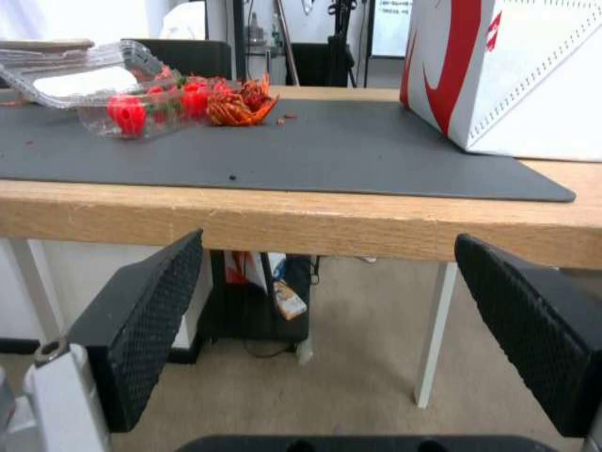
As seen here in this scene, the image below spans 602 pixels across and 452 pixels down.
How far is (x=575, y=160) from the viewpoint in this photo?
27.4 cm

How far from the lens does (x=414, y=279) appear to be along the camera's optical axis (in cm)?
157.6

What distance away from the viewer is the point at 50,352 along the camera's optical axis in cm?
6.7

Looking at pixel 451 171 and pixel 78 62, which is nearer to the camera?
pixel 451 171

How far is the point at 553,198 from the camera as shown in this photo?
199mm

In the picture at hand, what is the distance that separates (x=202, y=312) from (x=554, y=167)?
3.929 ft

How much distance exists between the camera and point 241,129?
35.9 cm

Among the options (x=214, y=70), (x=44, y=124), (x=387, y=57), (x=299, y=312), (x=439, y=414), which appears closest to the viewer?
(x=44, y=124)

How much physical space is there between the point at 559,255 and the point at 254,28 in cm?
193.5

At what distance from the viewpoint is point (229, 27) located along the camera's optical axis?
1.28 metres

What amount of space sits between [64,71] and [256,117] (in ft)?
0.80

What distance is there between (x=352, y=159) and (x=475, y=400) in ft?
3.50

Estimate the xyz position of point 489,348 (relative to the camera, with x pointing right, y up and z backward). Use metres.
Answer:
(0.742, -0.364, -1.219)

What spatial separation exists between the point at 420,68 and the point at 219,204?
32.5 cm

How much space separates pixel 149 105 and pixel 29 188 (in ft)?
0.40

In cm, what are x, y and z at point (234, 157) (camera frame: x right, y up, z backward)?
(-6.1, 4.6, -26.7)

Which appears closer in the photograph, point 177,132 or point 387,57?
point 177,132

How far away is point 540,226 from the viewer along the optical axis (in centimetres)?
17.5

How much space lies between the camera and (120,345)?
0.07 meters

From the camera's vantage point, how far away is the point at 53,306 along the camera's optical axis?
1054 millimetres

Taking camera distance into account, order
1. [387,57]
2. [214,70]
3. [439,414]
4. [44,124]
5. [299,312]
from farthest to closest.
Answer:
[387,57] → [299,312] → [439,414] → [214,70] → [44,124]

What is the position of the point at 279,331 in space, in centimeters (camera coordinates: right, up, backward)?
(-9.1, -30.0, -117.2)

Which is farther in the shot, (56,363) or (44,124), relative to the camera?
(44,124)
